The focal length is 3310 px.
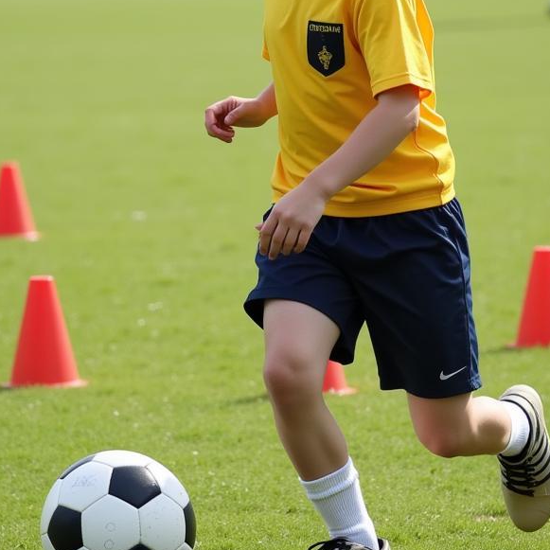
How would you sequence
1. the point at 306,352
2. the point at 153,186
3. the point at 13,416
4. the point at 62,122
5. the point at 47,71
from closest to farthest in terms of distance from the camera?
the point at 306,352
the point at 13,416
the point at 153,186
the point at 62,122
the point at 47,71

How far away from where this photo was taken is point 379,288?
747 centimetres

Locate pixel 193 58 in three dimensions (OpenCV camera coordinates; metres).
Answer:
(-0.79, -2.10, 32.00)

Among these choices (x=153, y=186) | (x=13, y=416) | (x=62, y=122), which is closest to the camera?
(x=13, y=416)

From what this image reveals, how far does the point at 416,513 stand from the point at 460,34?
2710 cm

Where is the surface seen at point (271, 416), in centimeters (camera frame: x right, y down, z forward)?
(-1, 44, 1032)

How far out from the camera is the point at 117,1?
48.2 m

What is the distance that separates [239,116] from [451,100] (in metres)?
17.0

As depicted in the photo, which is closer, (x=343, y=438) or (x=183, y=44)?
(x=343, y=438)

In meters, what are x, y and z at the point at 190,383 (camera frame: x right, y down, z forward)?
(-0.28, 0.37, 11.16)

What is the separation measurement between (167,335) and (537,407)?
4.46m

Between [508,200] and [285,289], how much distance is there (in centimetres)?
999

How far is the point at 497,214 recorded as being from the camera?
16620 mm

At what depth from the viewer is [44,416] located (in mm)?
10454

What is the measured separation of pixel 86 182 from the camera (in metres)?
19.1

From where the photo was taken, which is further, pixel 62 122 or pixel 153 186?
pixel 62 122

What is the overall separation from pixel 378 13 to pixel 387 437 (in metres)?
2.86

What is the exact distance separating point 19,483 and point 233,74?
19852 mm

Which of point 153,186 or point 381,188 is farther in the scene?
point 153,186

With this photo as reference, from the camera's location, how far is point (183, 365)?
11637 millimetres

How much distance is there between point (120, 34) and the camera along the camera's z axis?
123 ft

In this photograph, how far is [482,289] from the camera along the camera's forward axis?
13693mm

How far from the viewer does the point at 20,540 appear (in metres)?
8.24
